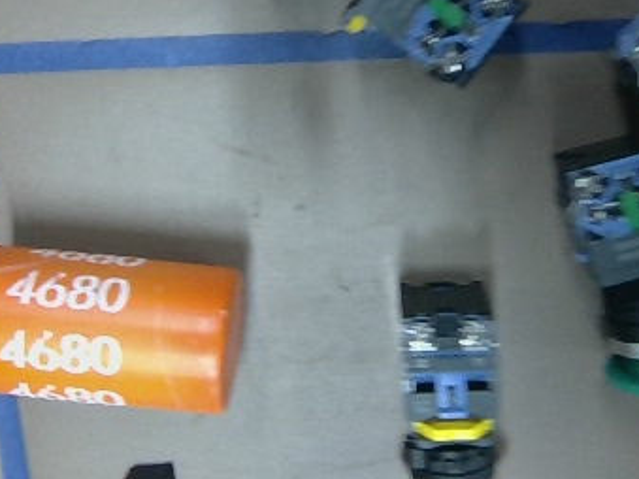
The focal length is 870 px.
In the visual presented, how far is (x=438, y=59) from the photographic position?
0.252 m

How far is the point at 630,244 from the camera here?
26.3 cm

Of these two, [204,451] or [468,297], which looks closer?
[468,297]

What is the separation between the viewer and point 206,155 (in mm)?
294

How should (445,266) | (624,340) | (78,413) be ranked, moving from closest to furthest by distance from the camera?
(624,340), (445,266), (78,413)

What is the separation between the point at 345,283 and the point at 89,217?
90 millimetres

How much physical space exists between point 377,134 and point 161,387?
0.343 feet

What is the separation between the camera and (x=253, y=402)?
12.55 inches

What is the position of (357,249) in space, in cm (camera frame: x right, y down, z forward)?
(1.3, 0.3, 30.0)

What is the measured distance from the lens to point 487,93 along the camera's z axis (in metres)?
0.282

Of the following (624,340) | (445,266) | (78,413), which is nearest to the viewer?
(624,340)

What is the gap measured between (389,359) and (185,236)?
83 mm

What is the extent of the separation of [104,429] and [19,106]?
11.8 centimetres

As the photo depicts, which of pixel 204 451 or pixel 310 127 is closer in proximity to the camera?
pixel 310 127

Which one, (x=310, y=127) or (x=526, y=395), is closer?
(x=310, y=127)

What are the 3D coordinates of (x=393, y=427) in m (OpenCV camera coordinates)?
(0.027, 0.067, 0.319)

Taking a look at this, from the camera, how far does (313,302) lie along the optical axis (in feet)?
1.006

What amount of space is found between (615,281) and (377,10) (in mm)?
110

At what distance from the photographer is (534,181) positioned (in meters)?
0.290

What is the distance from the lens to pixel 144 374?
0.265 meters

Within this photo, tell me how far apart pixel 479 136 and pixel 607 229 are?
0.171 ft

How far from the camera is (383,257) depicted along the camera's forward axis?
30.0 centimetres

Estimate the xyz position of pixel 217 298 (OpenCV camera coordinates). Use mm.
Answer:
(-31, 18, 270)
